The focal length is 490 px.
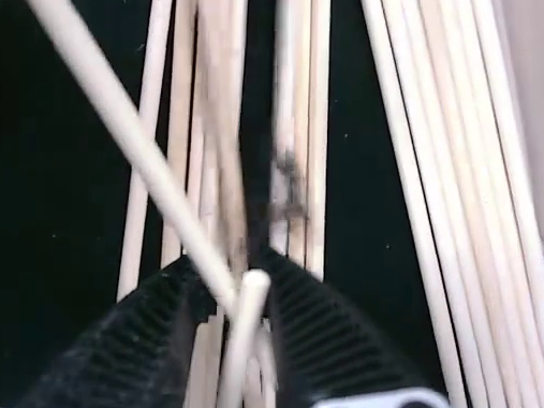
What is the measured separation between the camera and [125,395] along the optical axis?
84 millimetres

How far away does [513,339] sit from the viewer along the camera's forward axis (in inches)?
6.54

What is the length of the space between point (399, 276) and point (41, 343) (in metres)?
0.114

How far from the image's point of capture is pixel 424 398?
0.081m

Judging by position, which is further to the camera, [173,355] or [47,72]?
[47,72]

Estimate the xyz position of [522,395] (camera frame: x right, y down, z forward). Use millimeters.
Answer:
(84, 64, 168)

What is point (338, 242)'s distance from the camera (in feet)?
0.517

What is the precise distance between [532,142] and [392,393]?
0.362 ft

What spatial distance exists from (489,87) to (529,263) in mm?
59

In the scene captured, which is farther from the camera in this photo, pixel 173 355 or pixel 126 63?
pixel 126 63

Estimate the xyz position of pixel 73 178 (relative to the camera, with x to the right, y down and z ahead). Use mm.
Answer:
(-60, -8, 145)

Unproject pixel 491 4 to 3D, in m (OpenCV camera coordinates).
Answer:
(0.069, -0.063, 0.156)

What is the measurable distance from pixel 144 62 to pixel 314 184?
0.210ft

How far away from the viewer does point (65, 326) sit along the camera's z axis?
0.148 m

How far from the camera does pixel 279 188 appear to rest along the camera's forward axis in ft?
0.501

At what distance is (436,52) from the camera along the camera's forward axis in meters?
0.155

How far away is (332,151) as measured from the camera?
0.155 metres

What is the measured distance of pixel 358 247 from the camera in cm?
15.9

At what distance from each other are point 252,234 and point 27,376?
0.265 feet
